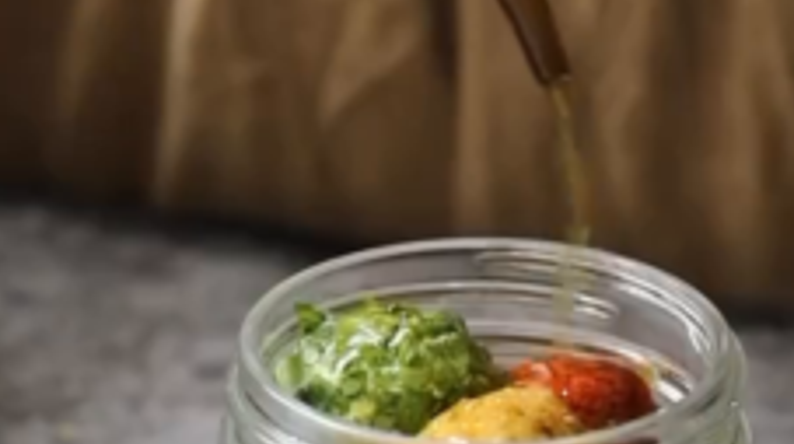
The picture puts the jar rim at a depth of 668 millimetres.
